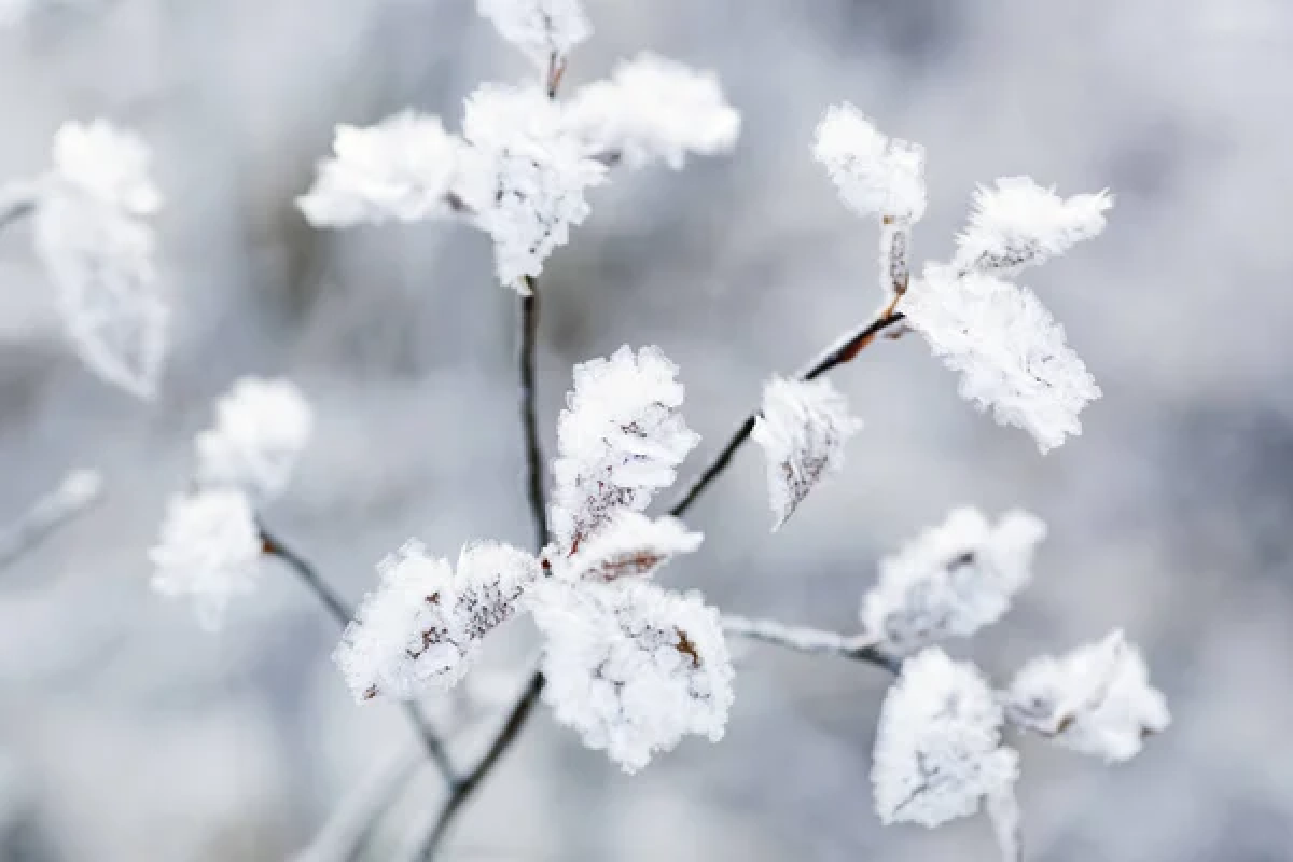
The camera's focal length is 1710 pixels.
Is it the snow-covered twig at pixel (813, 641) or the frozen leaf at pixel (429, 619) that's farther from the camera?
the snow-covered twig
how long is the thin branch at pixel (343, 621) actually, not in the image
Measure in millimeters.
42 millimeters
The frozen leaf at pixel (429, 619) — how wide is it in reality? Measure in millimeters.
13 millimeters
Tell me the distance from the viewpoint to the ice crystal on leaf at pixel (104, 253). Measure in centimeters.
22.1 centimeters
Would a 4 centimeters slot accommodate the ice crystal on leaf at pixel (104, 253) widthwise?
yes
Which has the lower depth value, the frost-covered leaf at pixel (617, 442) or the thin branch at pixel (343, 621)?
the frost-covered leaf
